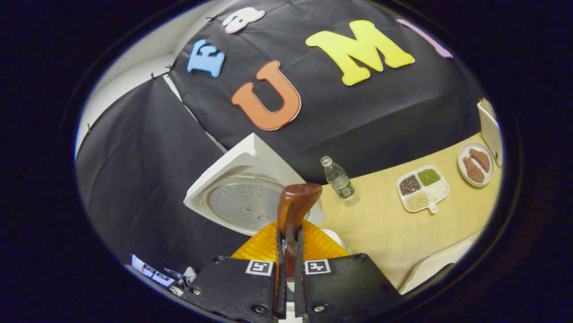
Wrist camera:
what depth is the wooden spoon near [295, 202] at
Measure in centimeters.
9.3
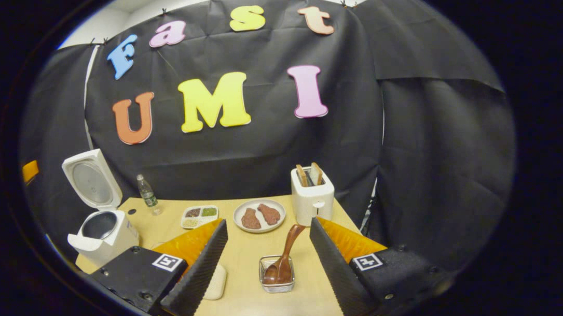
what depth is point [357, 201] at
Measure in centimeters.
95.7
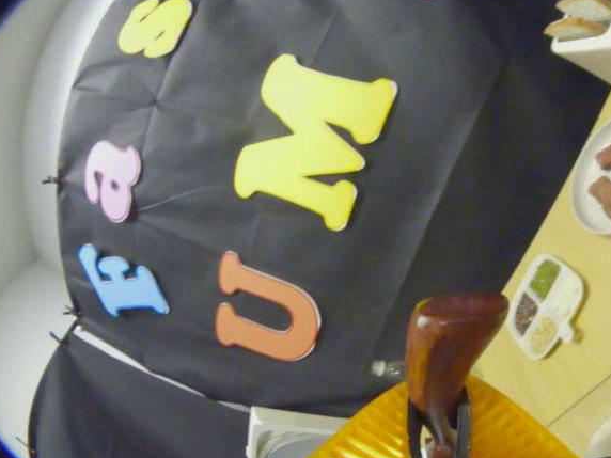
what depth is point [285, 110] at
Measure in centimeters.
71.1
